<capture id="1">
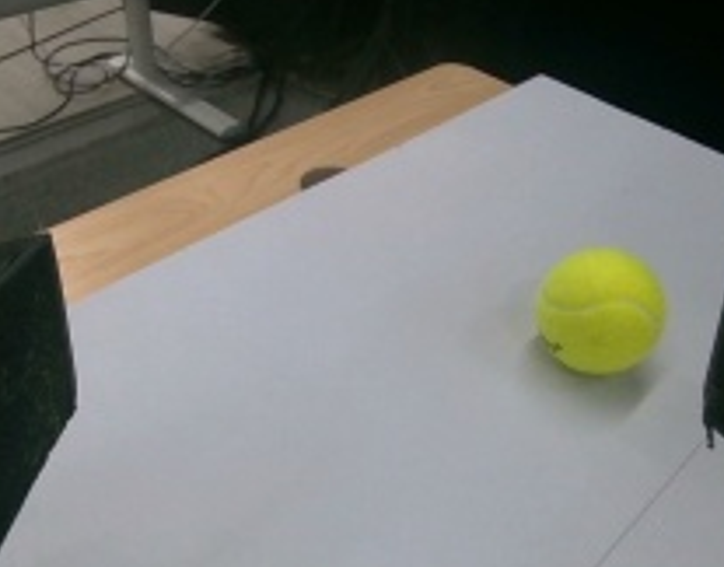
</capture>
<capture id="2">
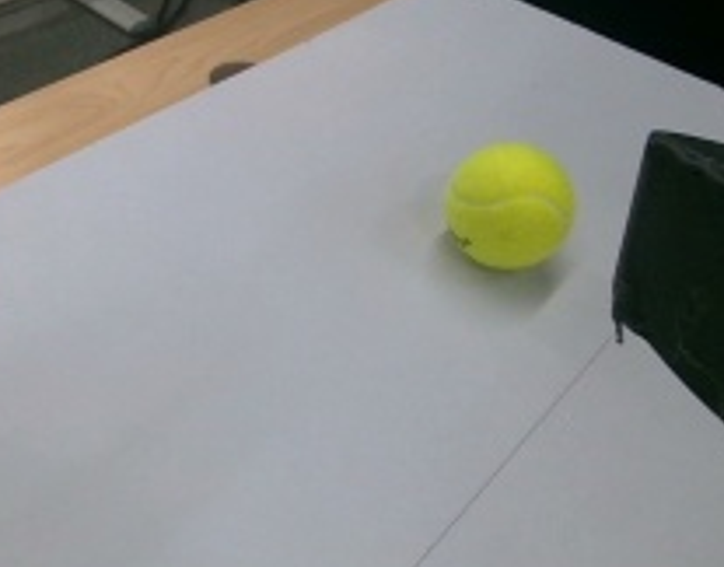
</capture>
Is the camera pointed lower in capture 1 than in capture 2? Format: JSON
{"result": "no"}

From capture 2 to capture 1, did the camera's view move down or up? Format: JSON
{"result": "up"}

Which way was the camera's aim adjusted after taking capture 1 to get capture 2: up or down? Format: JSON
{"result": "down"}

